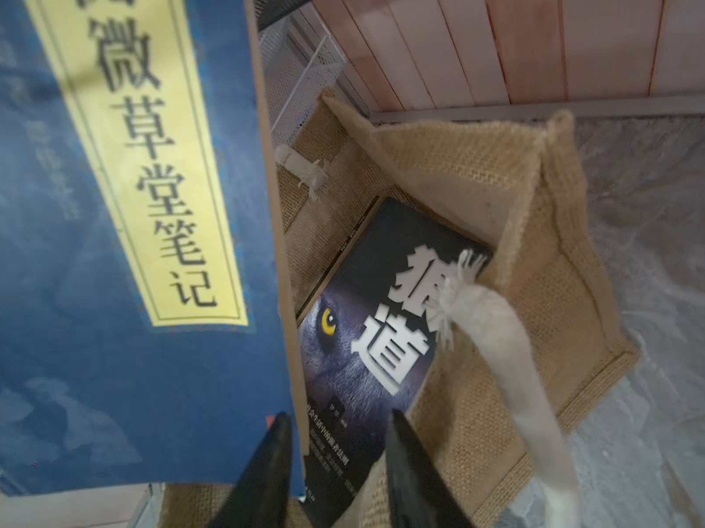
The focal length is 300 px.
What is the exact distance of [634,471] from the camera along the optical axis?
0.219 m

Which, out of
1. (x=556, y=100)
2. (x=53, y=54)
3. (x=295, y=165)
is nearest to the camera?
(x=53, y=54)

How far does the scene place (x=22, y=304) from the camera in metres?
0.087

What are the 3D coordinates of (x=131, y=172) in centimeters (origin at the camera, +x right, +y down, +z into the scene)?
(-5.5, -2.1, 7.2)

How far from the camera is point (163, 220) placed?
0.077 meters

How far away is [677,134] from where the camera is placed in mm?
272

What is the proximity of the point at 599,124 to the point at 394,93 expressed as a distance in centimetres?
30.1

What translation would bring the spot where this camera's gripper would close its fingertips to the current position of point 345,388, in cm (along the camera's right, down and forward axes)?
(-0.3, 3.4, 11.8)

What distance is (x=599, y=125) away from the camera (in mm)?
313

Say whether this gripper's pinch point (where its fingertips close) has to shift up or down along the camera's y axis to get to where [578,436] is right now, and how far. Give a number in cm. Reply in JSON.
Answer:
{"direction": "down", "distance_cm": 7.7}

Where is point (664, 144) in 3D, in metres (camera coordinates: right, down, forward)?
(0.279, -0.100, 0.275)

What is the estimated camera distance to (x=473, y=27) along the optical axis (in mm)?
349

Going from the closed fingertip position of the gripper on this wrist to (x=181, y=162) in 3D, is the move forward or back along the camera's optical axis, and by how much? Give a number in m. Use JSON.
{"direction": "back", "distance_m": 0.025}

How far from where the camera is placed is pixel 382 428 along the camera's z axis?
195 millimetres

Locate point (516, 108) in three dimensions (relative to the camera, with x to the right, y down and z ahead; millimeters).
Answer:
(209, -187, 386)

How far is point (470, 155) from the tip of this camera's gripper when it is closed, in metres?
0.097

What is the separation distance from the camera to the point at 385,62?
46.0 centimetres

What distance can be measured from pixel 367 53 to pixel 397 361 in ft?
1.476

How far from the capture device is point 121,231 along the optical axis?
7.9cm

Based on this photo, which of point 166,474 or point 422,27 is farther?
point 422,27

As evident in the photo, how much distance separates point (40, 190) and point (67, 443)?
0.333 feet

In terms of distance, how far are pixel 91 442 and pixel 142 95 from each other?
12.8 cm

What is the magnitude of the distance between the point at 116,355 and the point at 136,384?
0.51 inches

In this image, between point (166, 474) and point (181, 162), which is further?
point (166, 474)

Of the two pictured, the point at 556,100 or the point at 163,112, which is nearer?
the point at 163,112

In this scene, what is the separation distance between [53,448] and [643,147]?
1.499 ft

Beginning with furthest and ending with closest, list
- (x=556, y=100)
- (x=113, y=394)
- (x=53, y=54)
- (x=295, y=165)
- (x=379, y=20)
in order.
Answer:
1. (x=379, y=20)
2. (x=556, y=100)
3. (x=295, y=165)
4. (x=113, y=394)
5. (x=53, y=54)
